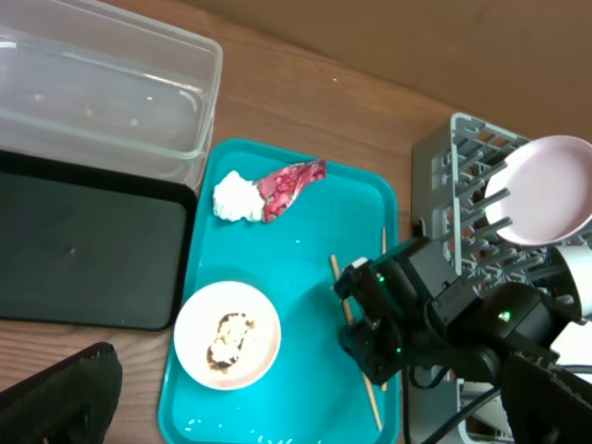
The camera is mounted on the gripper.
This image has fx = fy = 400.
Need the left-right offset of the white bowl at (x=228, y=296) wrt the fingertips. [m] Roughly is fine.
Looks like 0.10 meters left.

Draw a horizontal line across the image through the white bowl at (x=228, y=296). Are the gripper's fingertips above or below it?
The gripper's fingertips appear below the white bowl at (x=228, y=296) in the image.

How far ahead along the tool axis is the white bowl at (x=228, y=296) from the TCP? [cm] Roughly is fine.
33 centimeters forward.

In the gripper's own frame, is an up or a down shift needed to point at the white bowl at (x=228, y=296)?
It's down in the gripper's frame.

